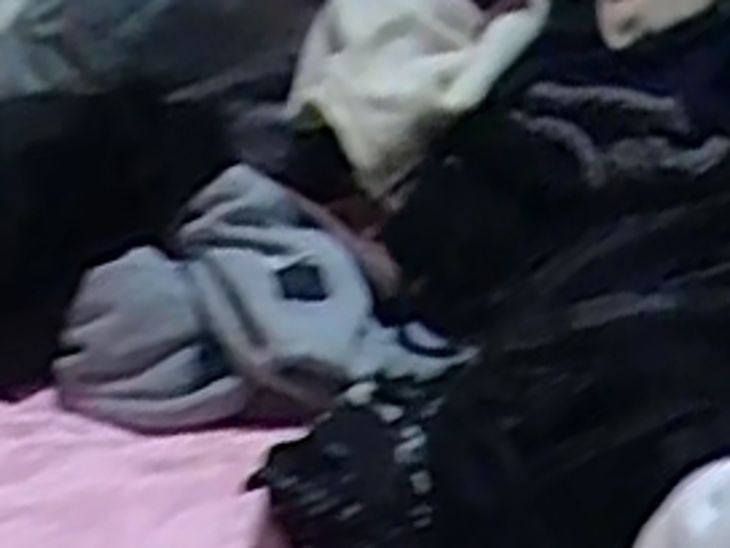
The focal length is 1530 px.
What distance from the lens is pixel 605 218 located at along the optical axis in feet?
3.661

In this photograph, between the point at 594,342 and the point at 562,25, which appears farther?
the point at 562,25

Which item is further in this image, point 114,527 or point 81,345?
point 81,345

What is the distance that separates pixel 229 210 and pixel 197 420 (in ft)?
0.533

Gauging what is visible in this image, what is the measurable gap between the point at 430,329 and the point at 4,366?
0.999 feet

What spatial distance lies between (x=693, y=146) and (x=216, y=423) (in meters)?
0.414

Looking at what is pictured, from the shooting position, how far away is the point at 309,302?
1076 mm

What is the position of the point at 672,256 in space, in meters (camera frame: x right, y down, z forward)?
(0.218, -0.012, 1.081)

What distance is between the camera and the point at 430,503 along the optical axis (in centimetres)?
87.9

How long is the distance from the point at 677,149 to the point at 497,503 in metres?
0.405

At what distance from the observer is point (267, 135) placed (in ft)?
4.295

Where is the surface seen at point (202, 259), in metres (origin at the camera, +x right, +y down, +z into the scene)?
(-0.113, -0.010, 1.069)

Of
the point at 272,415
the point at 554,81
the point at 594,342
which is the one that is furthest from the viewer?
the point at 554,81

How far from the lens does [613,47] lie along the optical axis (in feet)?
4.152

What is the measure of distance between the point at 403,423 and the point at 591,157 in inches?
11.24

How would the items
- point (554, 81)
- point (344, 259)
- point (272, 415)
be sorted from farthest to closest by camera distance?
point (554, 81) → point (344, 259) → point (272, 415)

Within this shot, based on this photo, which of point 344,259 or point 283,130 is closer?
point 344,259

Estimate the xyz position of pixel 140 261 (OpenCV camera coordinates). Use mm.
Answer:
(-162, -9, 1113)

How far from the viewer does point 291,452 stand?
95.6cm

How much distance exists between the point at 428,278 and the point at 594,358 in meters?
0.279

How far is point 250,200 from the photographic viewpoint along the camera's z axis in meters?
1.123

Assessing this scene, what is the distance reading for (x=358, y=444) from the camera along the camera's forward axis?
37.49 inches

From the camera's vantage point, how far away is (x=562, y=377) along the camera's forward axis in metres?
0.863
